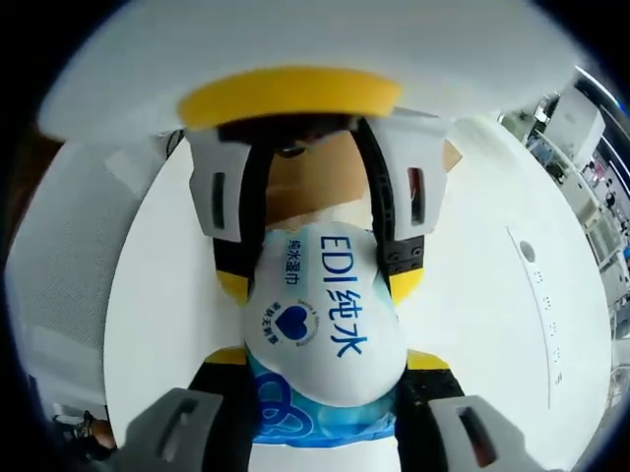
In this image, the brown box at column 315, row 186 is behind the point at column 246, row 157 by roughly 12.1 cm.
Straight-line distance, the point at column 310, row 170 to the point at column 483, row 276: 21.5 cm.
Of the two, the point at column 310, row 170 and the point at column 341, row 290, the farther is the point at column 310, row 170.
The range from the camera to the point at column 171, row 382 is 12.0 cm.
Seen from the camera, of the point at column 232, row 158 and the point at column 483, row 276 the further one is the point at column 483, row 276.
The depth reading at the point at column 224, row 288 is 11.1 cm.
